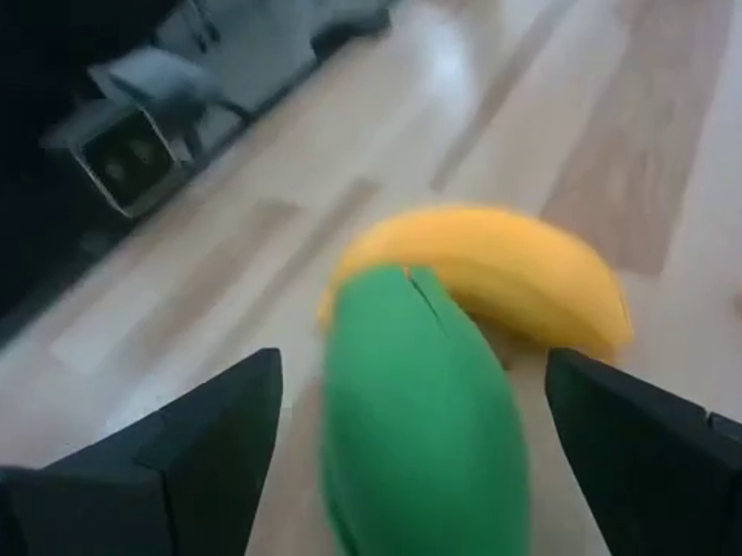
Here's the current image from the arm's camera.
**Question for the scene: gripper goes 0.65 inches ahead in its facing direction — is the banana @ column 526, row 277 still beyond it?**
yes

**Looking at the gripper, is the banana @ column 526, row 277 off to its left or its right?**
right

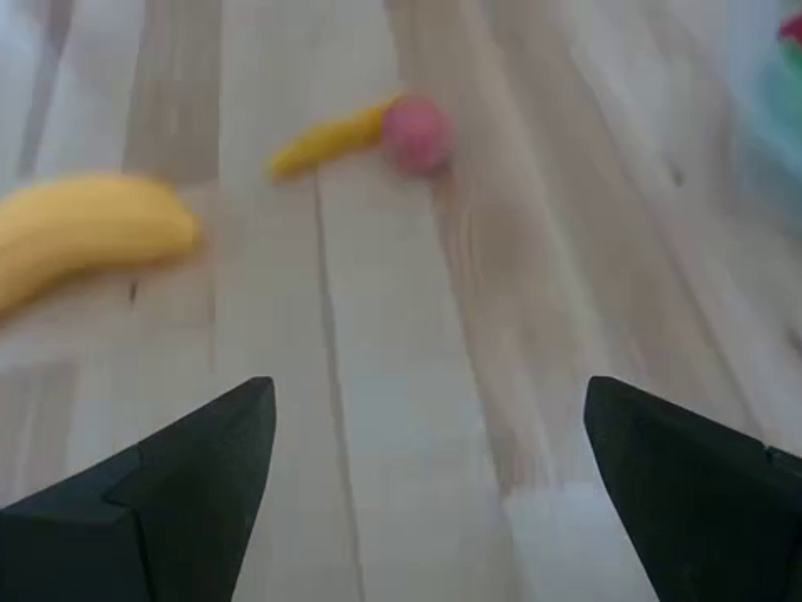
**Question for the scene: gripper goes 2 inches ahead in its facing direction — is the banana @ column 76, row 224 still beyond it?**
yes

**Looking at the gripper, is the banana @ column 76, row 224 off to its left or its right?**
left

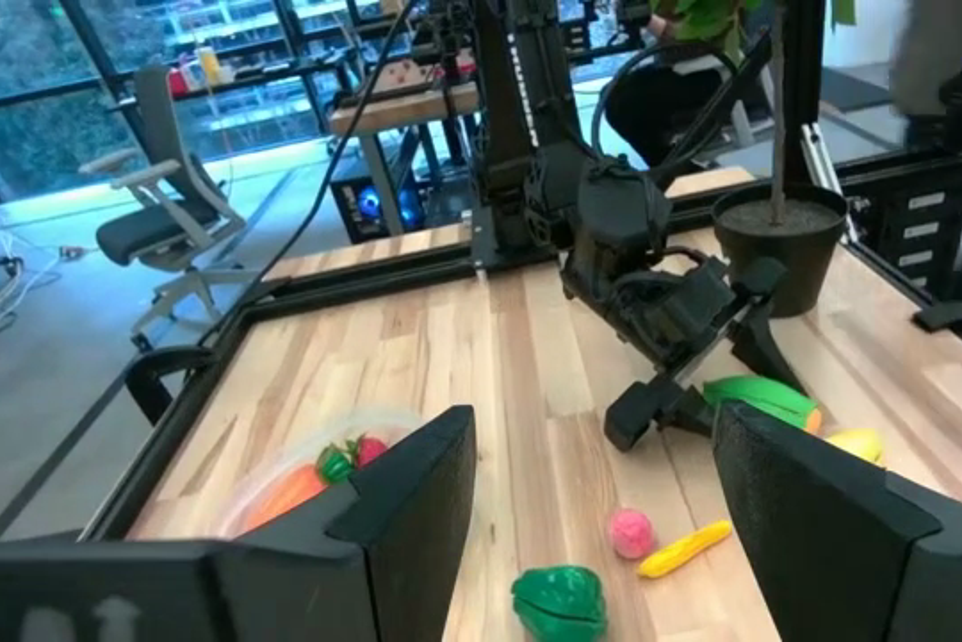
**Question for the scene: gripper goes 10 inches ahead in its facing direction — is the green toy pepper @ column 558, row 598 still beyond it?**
no

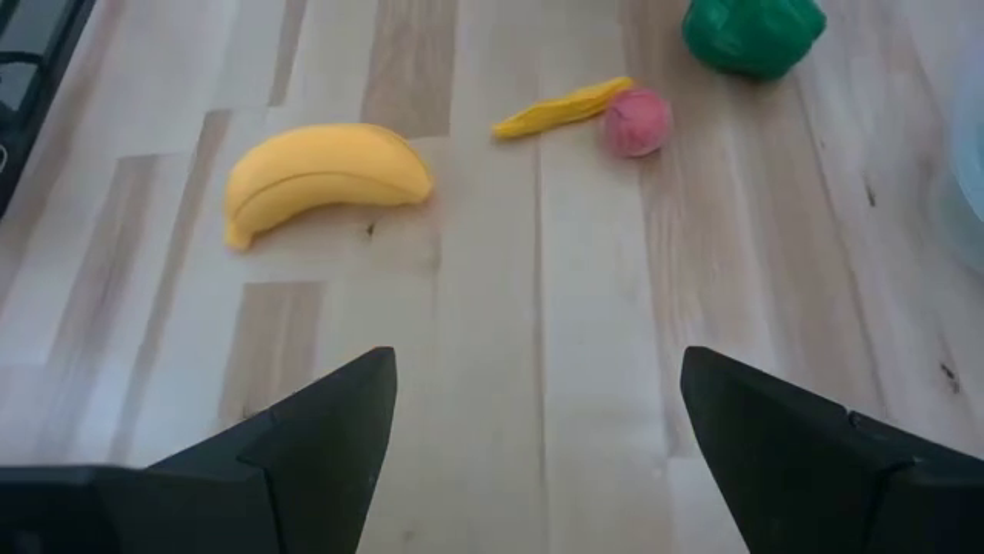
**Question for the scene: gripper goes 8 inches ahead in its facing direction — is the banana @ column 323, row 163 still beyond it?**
no

